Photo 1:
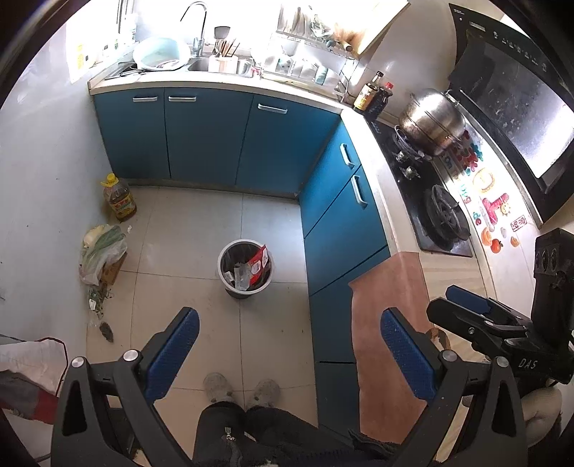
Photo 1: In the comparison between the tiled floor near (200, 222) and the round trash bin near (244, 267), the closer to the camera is the round trash bin.
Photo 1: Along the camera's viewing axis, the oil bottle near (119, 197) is 35 inches out.
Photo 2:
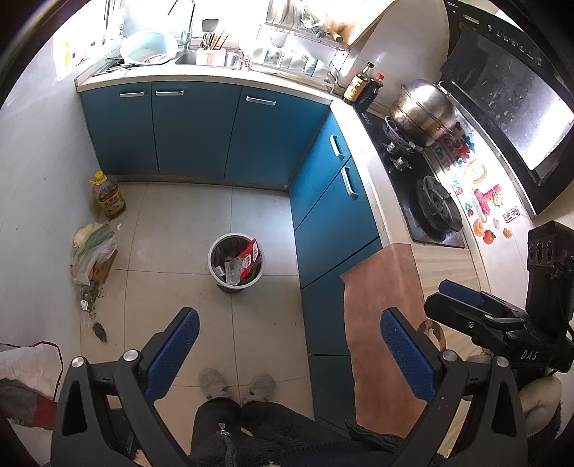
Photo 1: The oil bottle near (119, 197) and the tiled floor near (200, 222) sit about 20 inches from each other.
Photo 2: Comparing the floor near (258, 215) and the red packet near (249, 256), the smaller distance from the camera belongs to the red packet.
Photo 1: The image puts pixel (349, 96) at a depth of 33 inches.
